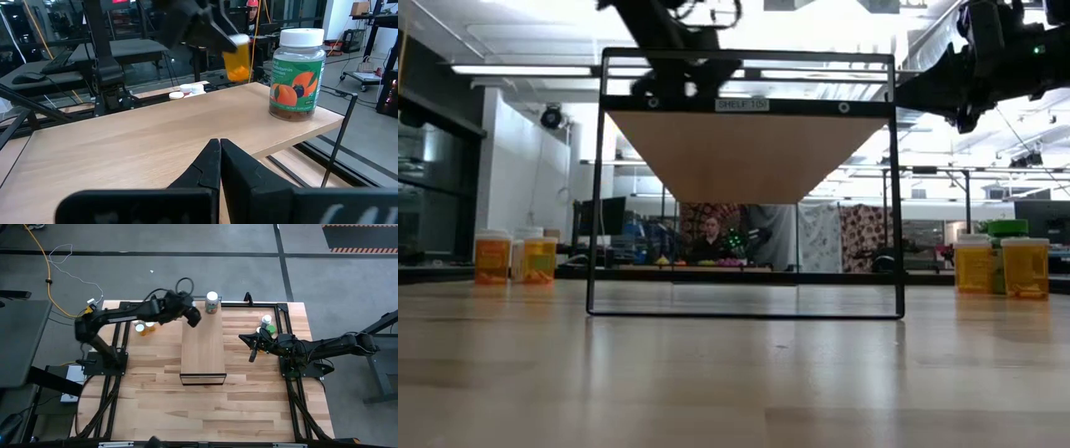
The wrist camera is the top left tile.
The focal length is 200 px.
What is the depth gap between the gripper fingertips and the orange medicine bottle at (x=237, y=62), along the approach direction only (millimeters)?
246 mm or so.
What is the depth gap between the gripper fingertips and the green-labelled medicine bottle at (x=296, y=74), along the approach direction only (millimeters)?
159 mm or so.
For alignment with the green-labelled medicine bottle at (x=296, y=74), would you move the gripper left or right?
Easy: right.
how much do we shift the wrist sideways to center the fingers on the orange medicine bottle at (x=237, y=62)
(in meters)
0.045 m to the right, roughly.
